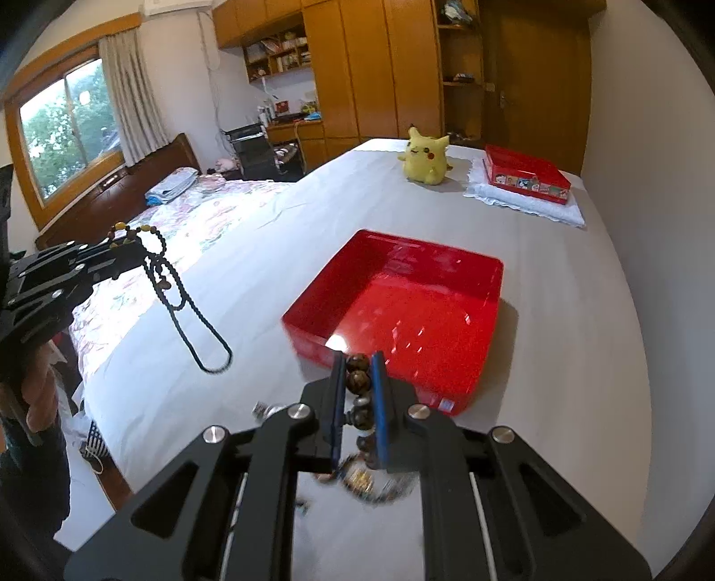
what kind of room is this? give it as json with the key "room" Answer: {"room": "bedroom"}
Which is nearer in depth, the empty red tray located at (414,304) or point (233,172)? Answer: the empty red tray located at (414,304)
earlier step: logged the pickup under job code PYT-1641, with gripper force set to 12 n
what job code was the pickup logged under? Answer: PYT-1641
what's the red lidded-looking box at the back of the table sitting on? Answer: a folded white cloth
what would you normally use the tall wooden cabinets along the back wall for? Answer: they're for storing clothes and other household things.
